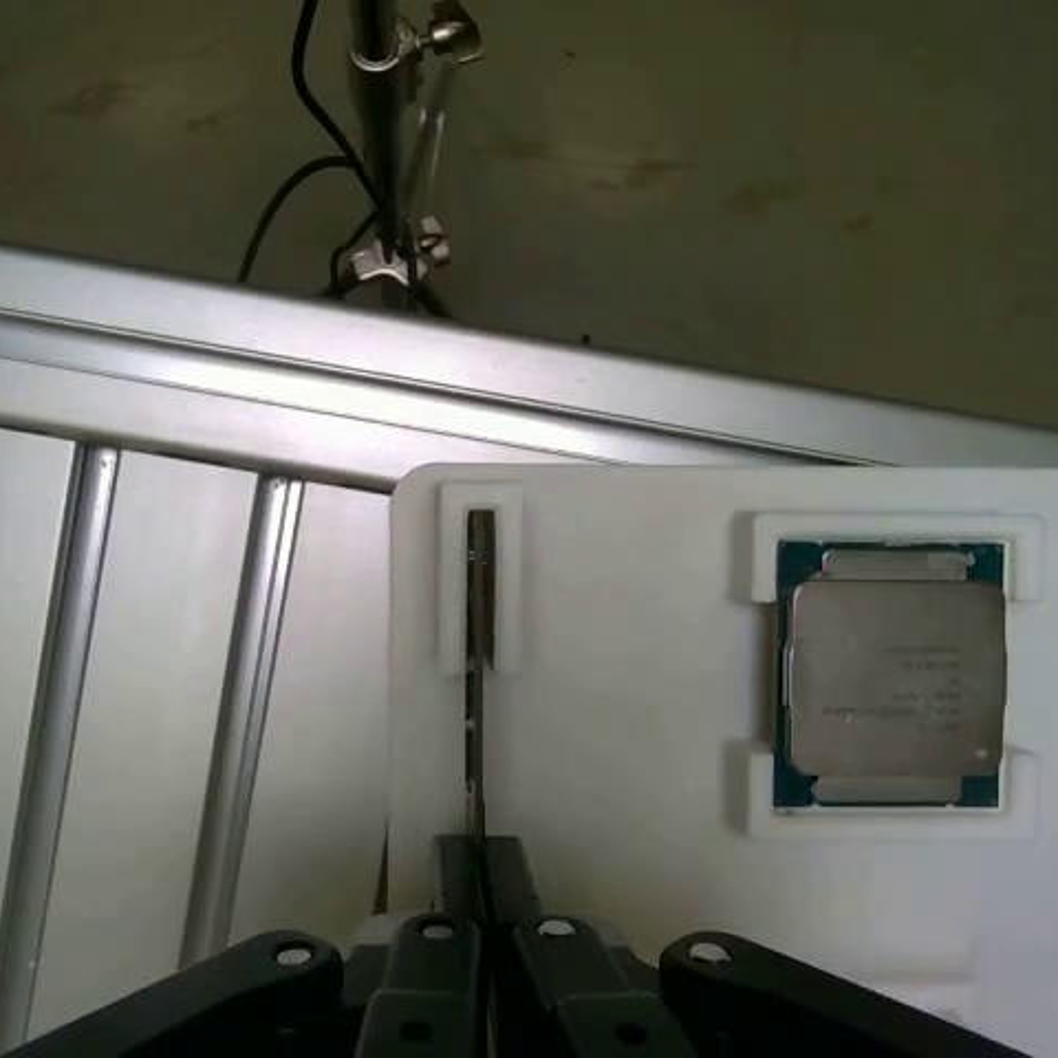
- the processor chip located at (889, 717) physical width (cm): 4.4
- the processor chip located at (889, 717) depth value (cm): 16.8
